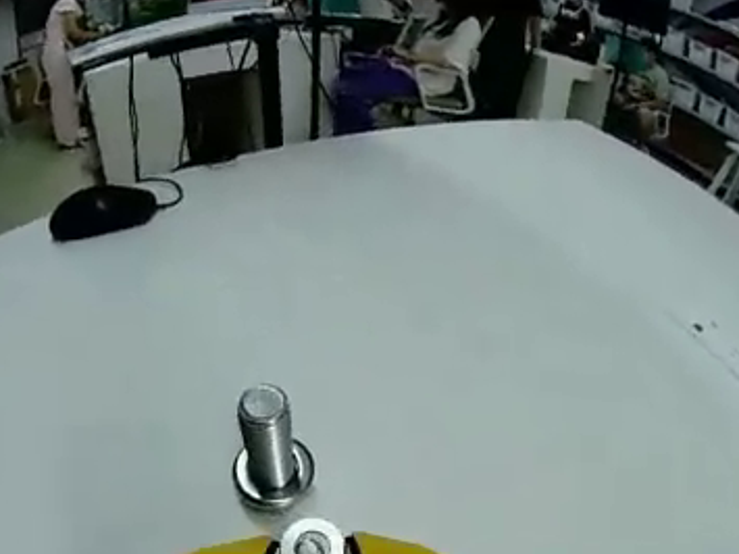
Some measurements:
Q1. is the surface at (17,159) further away than 460 cm from cam
A1. No

Q2. is the surface at (469,88) further away than 100 cm from cam
A2. Yes

Q3. is the surface at (302,236) further away than 17 cm from cam
A3. Yes

Q4. is the surface at (427,271) further away than 71 cm from cam
A4. No

Q5. is the surface at (273,253) further away than 20 cm from cam
A5. Yes

